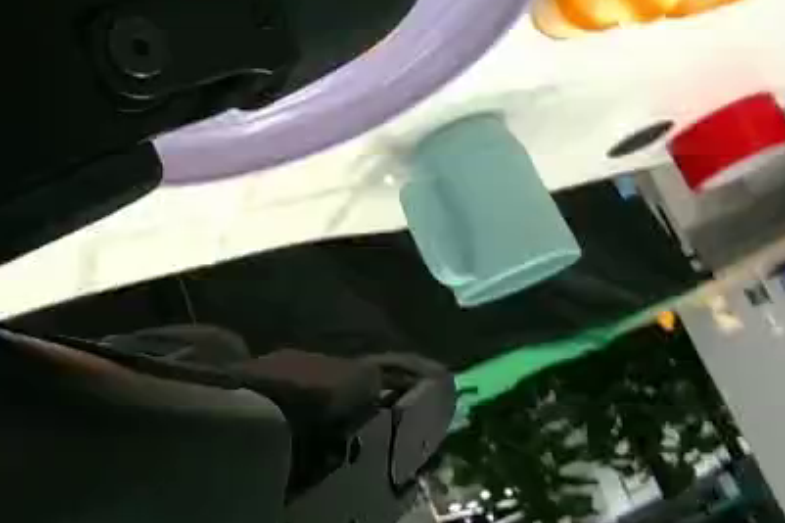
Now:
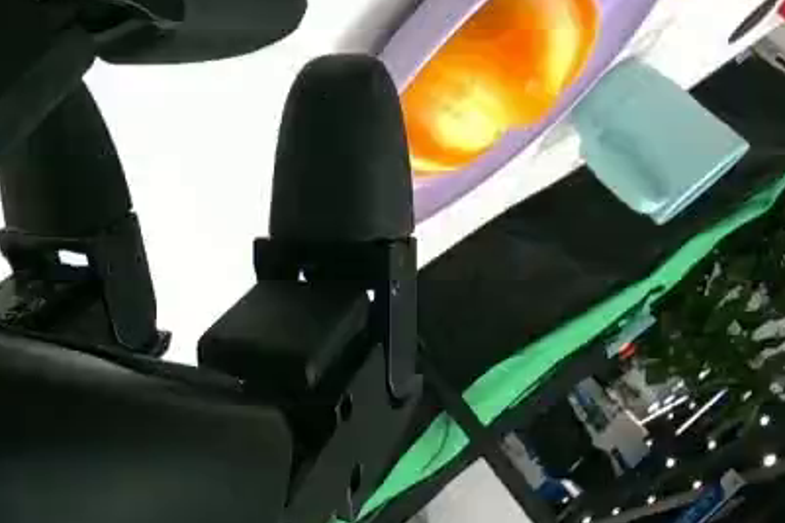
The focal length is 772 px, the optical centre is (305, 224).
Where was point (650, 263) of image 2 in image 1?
[469, 359]
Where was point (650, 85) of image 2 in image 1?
[505, 150]
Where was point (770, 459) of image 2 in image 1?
out of view
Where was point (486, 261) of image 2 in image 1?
[307, 299]
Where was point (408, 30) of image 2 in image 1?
out of view
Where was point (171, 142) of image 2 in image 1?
out of view
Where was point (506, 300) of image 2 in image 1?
[312, 346]
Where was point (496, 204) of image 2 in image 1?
[308, 227]
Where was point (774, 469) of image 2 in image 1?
out of view
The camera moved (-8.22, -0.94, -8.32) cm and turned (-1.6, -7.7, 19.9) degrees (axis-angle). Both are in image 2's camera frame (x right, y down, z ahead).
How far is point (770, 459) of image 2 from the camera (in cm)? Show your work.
Match in image 1: out of view, so can't triangulate
Estimated depth ≈ 458.2 cm
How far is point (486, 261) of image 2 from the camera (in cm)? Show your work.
Match in image 1: (307, 299)
Lens distortion: small
Without the rotation = (307, 299) rotated by (1.6, 7.7, -19.9) degrees = (431, 255)
Parallax in x = 431 - 486 = -55 px
Pixels from centre = 431 - 305 = 126 px
Depth = (focal length * move right - pixels from centre * move ahead) / parallax = (772 * (-8.22) - 126 * (-8.32)) / (-55) = (-6345.84 - (-1048.32)) / (-55) = -5297.52 / (-55) = 96.3 cm
